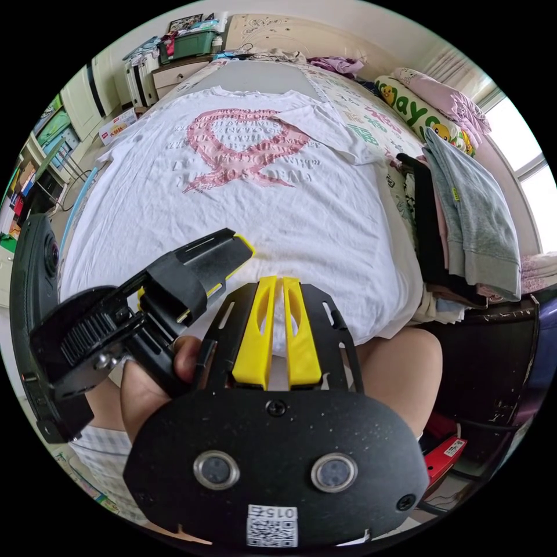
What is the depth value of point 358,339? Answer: 21.9 centimeters
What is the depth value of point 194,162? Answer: 18.9 centimeters
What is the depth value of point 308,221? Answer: 20.5 centimeters
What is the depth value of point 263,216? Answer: 19.4 centimeters
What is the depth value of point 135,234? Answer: 15.5 centimeters
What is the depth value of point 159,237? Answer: 16.2 centimeters
